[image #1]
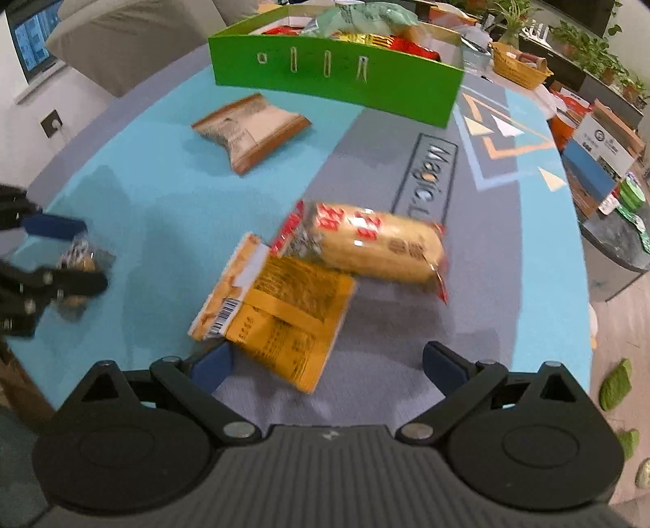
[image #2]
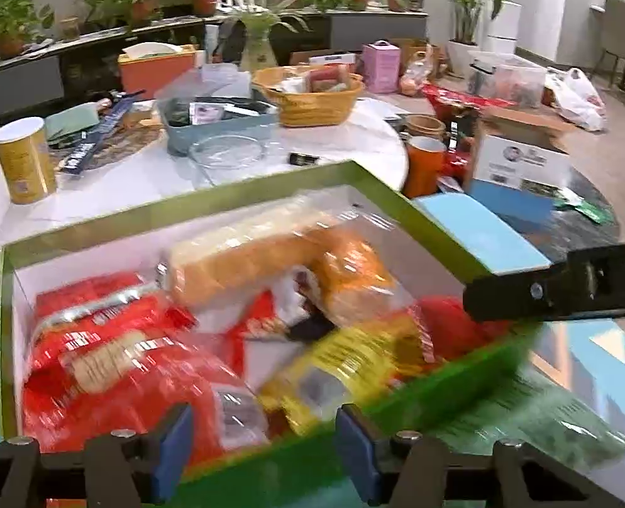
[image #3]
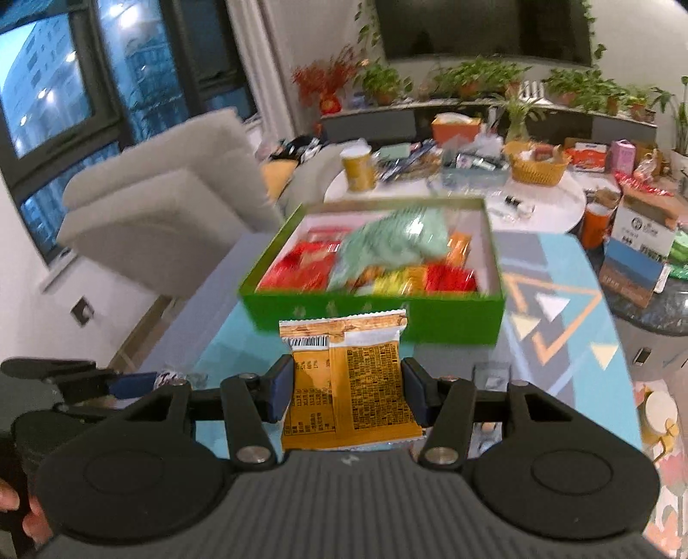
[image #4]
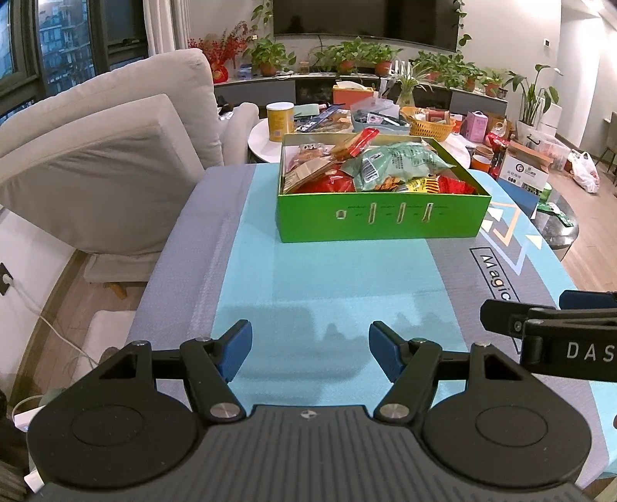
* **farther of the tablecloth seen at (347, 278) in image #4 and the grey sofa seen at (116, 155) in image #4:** grey sofa
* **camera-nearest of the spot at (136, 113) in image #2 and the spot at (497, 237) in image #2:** spot at (497, 237) in image #2
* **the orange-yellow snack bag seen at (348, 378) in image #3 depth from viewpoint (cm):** 13
